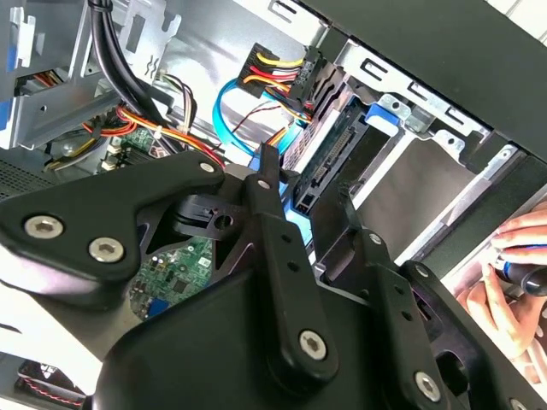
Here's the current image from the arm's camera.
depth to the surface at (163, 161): 101 mm
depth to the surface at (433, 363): 76 mm
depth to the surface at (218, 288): 75 mm
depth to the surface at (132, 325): 67 mm
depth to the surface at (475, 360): 92 mm
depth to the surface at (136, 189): 85 mm
